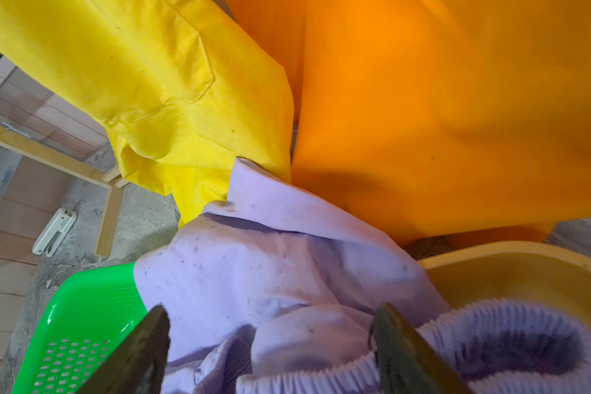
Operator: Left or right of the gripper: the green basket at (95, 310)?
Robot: left
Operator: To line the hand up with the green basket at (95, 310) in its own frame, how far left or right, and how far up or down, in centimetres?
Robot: left 23.0 and down 24.3
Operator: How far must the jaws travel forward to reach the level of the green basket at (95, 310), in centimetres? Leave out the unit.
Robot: 18.6
